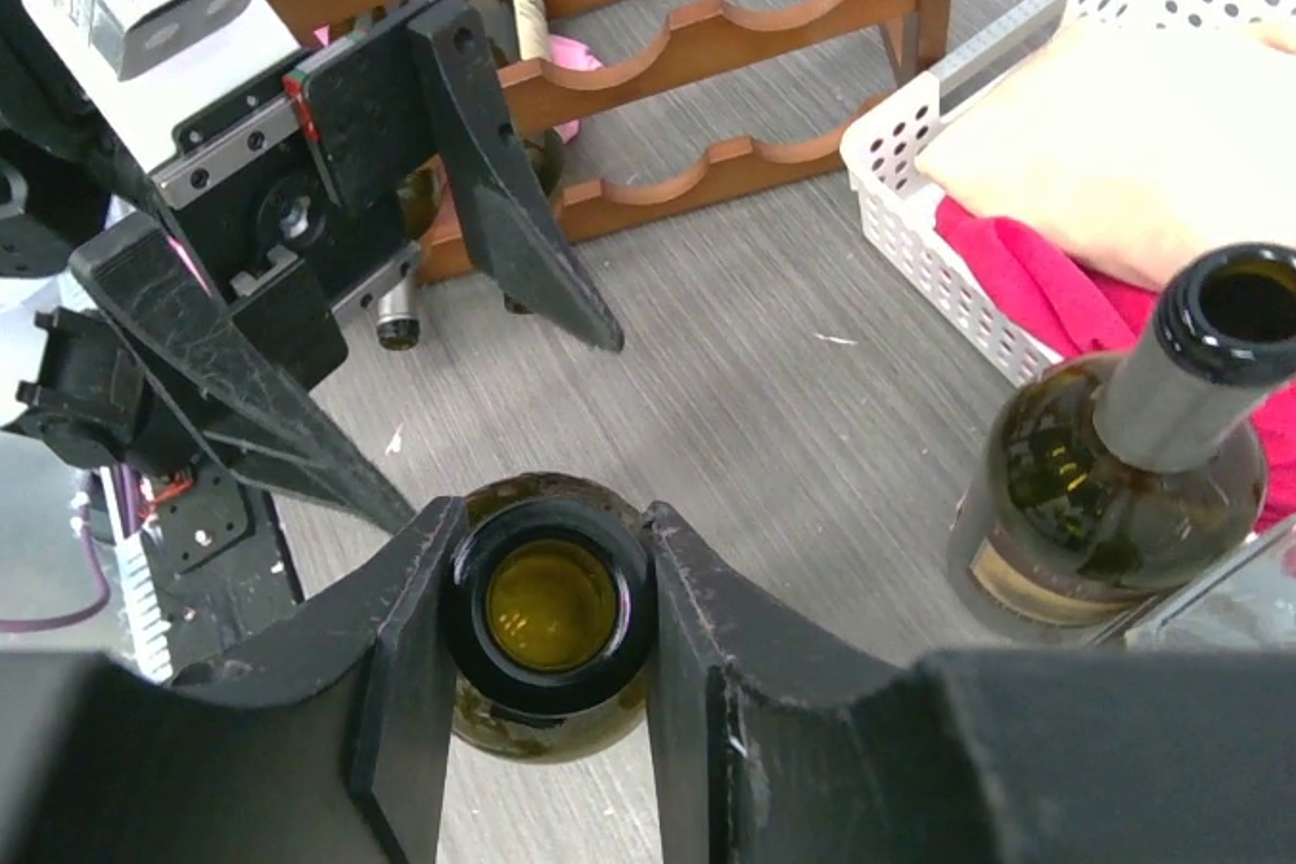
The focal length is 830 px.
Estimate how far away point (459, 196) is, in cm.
29.1
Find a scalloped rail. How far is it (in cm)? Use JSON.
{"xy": [746, 165], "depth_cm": 51.1}
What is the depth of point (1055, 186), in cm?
38.4
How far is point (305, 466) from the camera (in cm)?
24.6
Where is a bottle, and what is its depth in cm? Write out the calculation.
Position in the image: (1114, 499)
Endpoints: (1092, 355), (1233, 548)
Size in the image = √((1233 − 1092)² + (548 − 355)²) = 239 px
Physical size ≈ 6.6 cm
Distance from the camera = focal length × physical size ÷ size in the image = 830 × 6.6 ÷ 239 = 22.9 cm
